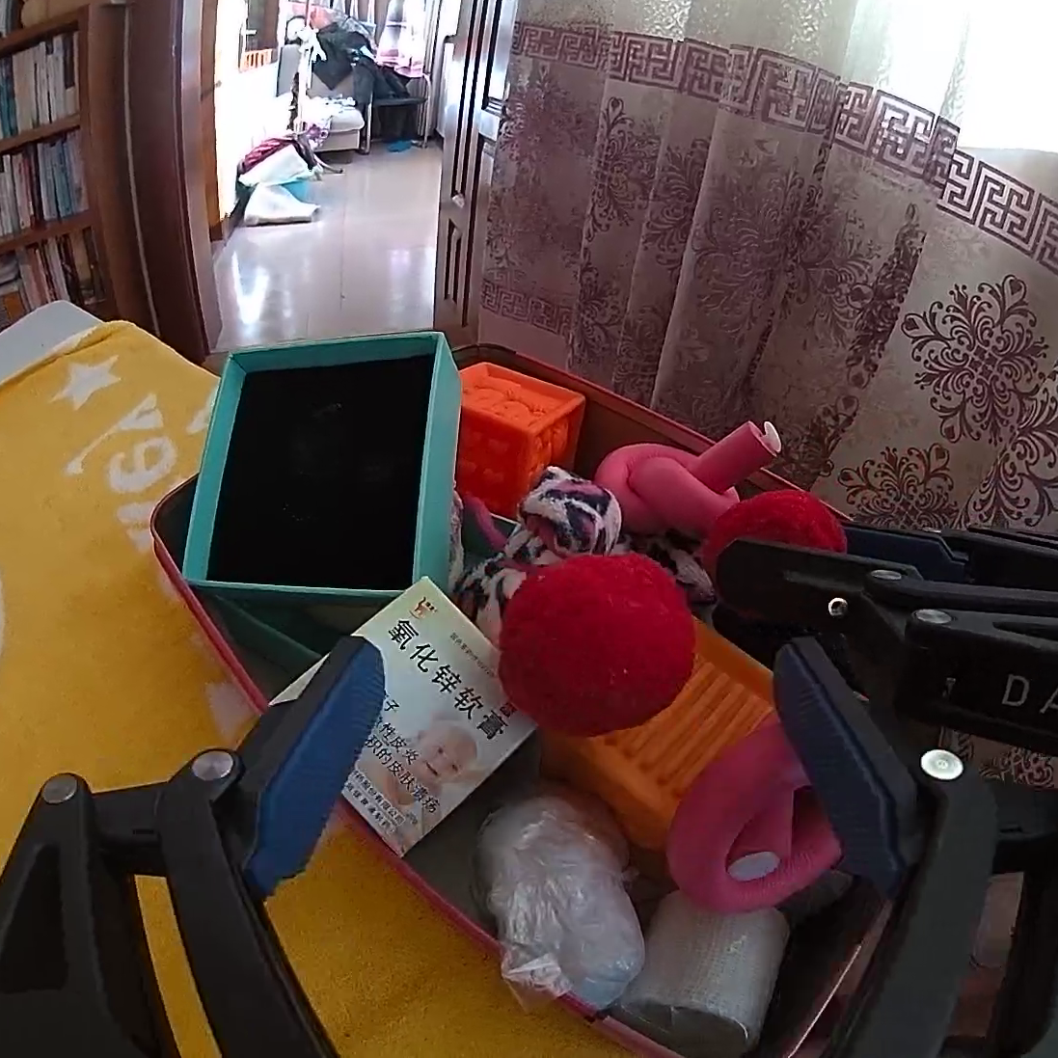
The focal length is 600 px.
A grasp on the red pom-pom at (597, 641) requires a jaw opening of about 3.9 cm.
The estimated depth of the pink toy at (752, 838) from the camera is 10.3 cm.
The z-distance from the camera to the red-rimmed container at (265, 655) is 18.0 cm.
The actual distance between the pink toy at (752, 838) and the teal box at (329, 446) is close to 15.8 cm.
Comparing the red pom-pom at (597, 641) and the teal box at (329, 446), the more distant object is the teal box.
